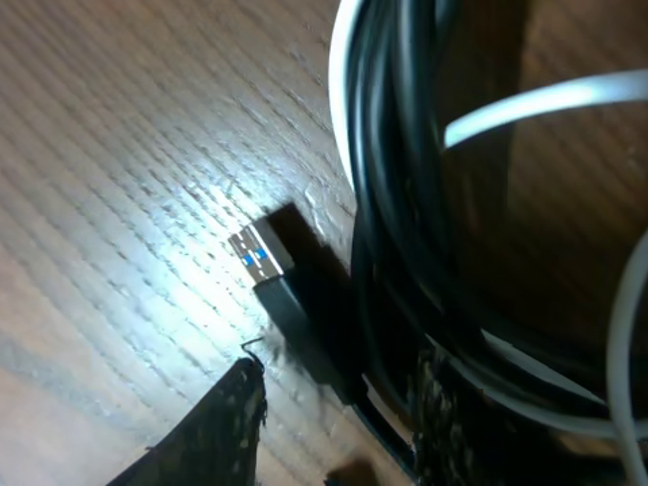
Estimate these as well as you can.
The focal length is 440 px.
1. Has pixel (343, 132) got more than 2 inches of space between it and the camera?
yes
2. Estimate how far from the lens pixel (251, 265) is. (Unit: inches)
It's 3.9 inches away.
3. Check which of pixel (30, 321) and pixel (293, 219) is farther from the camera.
The more distant is pixel (30, 321).
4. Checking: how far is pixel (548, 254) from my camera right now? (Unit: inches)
The depth is 3.5 inches.
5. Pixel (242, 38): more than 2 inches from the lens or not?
yes
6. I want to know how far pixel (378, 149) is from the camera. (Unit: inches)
Close to 3.1 inches.
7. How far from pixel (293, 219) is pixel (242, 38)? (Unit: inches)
About 1.5 inches.
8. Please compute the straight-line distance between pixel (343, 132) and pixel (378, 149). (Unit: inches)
~0.5 inches
